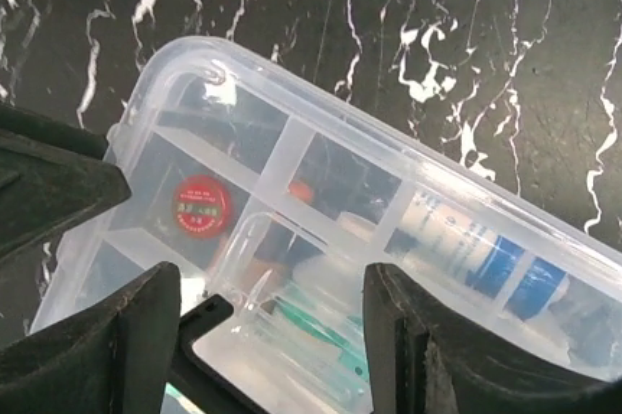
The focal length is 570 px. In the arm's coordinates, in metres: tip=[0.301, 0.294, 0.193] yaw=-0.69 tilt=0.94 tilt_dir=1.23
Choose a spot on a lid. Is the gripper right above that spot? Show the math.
Lid: at (273, 189)
Where the gripper would land: (325, 258)
Gap right in the image ≈ -0.018 m
Gap up in the image ≈ 0.022 m
Image right, in the arm's axes = (cos(yaw), sin(yaw)) = (cos(-0.69), sin(-0.69)) = (0.771, -0.637)
Image up, in the arm's axes = (-sin(yaw), cos(yaw)) = (0.637, 0.771)
Move = gap right × image right + gap up × image up = -0.018 × (0.771, -0.637) + 0.022 × (0.637, 0.771) = (0.000, 0.028) m
Target = tip + move = (0.301, 0.294) + (0.000, 0.028) = (0.301, 0.322) m
Distance to move = √(0.000² + 0.028²) = 0.028 m
Lined up (within 0.02 m)? 0.028 ≥ 0.02, so no
